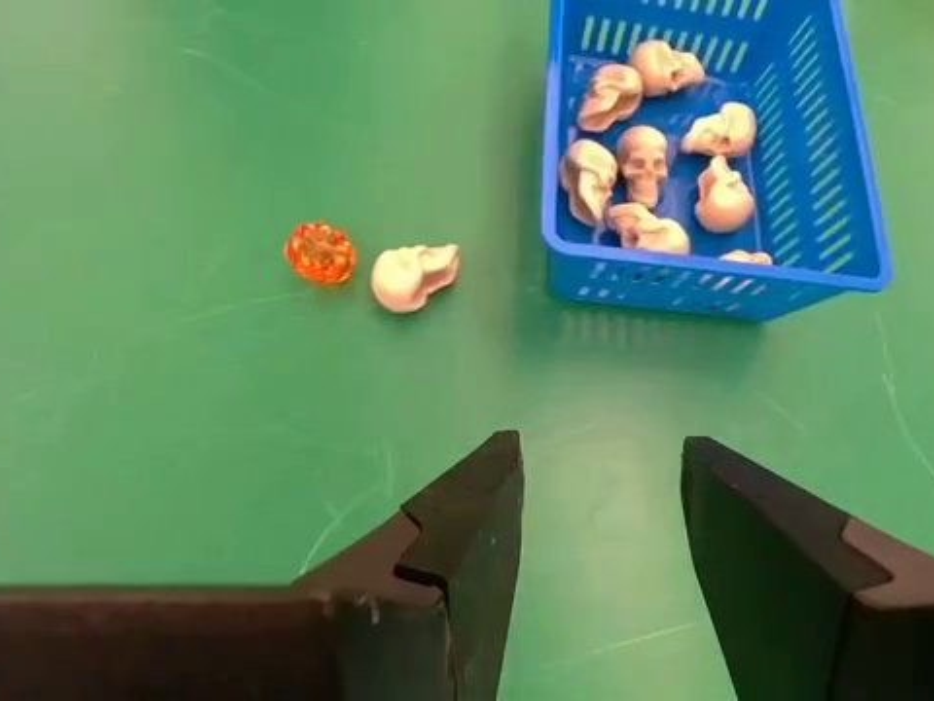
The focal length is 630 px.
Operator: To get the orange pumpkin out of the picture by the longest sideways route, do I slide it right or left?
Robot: Right.
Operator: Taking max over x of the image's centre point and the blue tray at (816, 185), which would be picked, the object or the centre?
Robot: The object.
